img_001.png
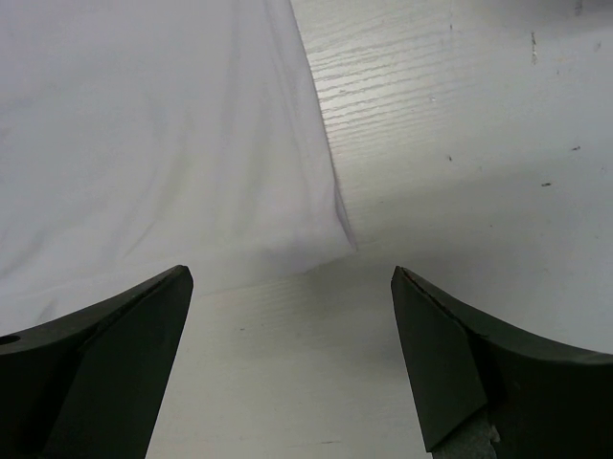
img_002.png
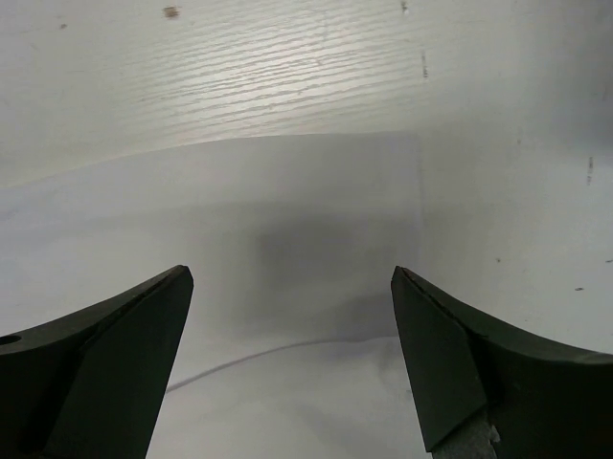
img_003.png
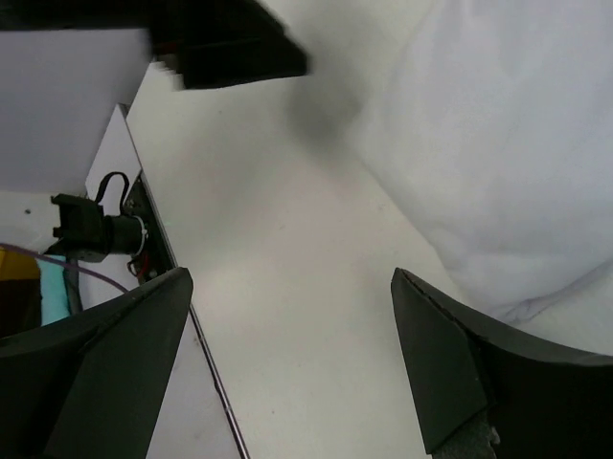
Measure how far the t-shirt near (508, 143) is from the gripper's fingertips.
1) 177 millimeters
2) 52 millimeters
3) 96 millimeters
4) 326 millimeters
1)
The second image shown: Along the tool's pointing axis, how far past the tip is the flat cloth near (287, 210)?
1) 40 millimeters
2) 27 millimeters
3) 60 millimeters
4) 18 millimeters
3)
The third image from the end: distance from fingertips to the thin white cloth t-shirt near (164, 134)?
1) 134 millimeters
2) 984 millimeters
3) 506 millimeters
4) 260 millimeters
1)
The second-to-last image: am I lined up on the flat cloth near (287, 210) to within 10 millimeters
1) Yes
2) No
2)
